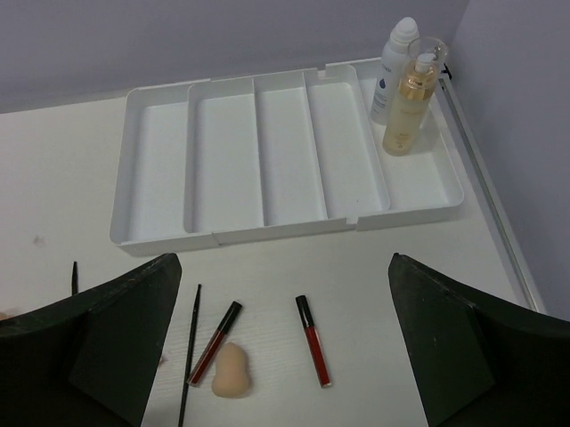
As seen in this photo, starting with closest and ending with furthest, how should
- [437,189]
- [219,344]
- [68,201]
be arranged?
[219,344] < [437,189] < [68,201]

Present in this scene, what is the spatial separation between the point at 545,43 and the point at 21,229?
725 millimetres

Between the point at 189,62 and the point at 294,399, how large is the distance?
0.534 metres

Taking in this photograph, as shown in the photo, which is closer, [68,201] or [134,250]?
[134,250]

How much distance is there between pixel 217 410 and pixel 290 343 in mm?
106

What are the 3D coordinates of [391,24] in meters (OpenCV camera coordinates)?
(0.179, -0.306, 0.567)

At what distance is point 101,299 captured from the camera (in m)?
0.093

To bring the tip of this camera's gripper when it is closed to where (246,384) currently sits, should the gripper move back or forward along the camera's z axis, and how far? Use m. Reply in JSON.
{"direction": "forward", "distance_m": 0.219}

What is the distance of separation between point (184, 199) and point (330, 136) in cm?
23.2

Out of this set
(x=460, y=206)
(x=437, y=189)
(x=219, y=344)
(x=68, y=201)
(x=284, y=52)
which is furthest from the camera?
(x=284, y=52)

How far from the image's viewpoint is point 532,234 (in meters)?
0.453

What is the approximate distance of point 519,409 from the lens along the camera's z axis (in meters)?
0.067

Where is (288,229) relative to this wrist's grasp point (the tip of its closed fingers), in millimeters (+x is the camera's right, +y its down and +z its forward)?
(8, 2, 297)

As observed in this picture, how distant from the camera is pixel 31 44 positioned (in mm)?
535

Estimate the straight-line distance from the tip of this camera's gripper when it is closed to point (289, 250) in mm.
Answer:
308

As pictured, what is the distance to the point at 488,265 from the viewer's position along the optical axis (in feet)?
1.399

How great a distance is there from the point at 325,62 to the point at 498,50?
0.267 meters

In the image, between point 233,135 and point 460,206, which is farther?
point 233,135

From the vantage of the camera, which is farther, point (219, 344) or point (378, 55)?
point (378, 55)

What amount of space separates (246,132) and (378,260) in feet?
0.897

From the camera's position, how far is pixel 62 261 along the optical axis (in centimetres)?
47.3

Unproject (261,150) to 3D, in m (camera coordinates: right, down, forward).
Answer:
(-0.031, -0.092, 0.525)

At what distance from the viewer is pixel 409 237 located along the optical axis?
1.478 ft

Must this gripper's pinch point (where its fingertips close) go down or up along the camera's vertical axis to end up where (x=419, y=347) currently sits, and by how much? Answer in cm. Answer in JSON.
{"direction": "down", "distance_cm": 2.4}

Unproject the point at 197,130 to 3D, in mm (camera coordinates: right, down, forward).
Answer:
(-133, -129, 552)

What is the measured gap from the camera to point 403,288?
0.129m

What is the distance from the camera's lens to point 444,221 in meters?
0.456
